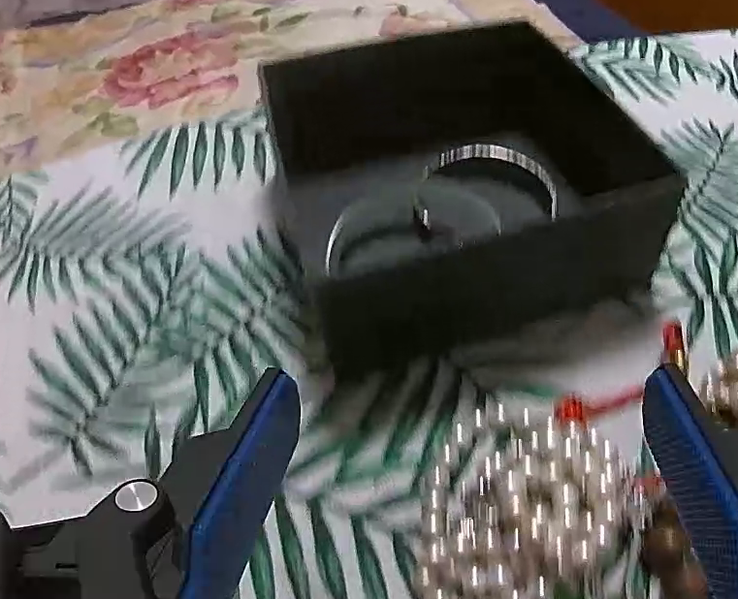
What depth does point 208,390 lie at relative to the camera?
0.208m

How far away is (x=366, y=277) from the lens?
0.164m

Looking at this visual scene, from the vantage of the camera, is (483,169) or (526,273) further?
(483,169)

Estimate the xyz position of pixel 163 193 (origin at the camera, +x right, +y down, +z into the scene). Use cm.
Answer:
(-10.2, -4.9, 27.8)

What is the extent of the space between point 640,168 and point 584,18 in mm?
987

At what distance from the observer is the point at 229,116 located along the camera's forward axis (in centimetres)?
31.4

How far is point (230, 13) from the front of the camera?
1.108 metres

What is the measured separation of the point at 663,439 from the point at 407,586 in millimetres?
97

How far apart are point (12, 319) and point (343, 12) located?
101.3cm

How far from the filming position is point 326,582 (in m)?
0.163

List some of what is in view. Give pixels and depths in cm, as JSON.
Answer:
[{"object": "bed", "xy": [242, 48], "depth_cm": 100.1}]

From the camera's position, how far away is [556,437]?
170 millimetres

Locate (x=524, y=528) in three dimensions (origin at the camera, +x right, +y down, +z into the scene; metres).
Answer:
(0.039, 0.062, 0.148)

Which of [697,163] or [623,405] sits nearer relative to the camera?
[623,405]

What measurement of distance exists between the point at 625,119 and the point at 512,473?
13.4 centimetres

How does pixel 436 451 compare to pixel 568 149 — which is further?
pixel 568 149

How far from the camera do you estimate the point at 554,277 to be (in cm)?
18.9

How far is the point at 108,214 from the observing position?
272 millimetres
